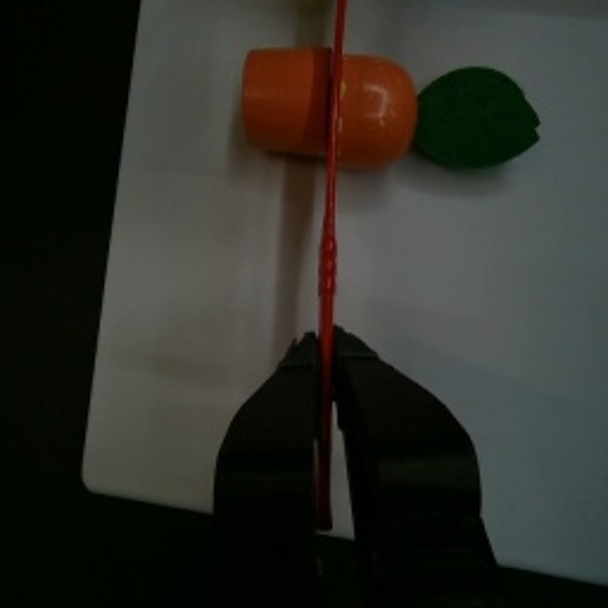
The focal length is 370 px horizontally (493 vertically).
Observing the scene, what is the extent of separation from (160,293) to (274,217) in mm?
61

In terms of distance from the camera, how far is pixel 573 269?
0.173 metres

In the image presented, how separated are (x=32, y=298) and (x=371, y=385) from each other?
17.5 centimetres

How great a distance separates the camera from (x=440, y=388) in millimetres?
170

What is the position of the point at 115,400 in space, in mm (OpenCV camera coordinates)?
(-88, 33, 173)

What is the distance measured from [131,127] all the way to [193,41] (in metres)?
0.047

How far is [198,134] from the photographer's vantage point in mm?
188

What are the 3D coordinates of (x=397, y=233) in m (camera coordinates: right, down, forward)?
(0.045, -0.026, 0.179)

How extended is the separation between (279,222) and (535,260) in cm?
12.2

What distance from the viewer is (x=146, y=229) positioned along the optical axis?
0.600ft

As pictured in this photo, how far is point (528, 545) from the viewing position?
160 mm

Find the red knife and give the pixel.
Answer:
(331, 226)

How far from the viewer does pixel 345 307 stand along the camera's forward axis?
0.575 ft

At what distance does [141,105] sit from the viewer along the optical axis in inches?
7.60

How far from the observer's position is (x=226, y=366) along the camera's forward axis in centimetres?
17.2
